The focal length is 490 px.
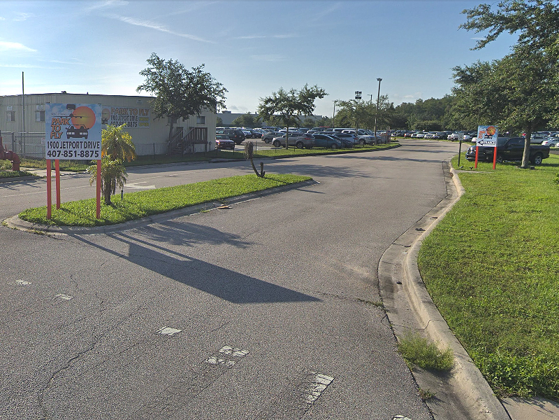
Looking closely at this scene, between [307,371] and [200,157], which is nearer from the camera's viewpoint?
[307,371]

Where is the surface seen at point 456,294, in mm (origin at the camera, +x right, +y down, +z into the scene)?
(2222, 1056, 6104)

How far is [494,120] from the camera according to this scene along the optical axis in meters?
26.4

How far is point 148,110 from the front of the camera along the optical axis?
110 ft

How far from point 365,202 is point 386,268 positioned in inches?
261

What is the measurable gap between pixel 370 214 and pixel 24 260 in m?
7.98

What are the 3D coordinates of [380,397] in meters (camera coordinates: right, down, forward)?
(0.82, 1.53, 3.97)

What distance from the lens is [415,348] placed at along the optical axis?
476 cm

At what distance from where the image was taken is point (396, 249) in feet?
29.3

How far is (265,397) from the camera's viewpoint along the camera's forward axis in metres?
3.88

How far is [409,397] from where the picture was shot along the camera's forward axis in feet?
13.2

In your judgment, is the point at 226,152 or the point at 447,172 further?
the point at 226,152

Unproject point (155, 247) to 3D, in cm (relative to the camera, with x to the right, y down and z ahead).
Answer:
(-218, 66, 856)

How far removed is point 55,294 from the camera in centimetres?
606

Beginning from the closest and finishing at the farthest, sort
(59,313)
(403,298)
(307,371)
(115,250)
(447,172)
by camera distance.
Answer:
(307,371)
(59,313)
(403,298)
(115,250)
(447,172)

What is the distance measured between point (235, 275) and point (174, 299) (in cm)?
125

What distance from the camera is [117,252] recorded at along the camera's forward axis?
820cm

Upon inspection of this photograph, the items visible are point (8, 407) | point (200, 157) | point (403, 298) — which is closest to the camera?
point (8, 407)

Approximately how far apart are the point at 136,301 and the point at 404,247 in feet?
17.0

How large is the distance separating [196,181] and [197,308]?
42.6 feet

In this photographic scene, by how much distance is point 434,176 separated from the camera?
2337cm

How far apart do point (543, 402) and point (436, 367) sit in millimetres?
915

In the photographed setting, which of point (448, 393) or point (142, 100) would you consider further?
point (142, 100)
